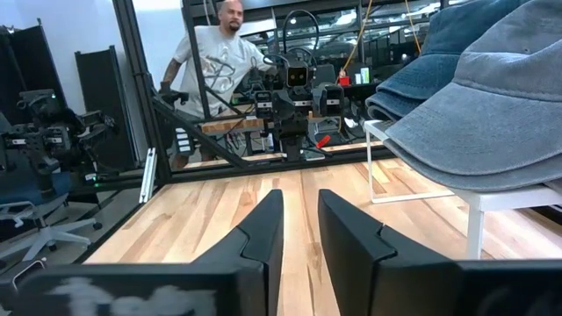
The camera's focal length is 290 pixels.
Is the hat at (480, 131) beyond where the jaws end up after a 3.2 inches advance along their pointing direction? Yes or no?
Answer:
Yes
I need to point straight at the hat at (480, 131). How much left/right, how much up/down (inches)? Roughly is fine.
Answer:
5 inches to the right and 0 inches up
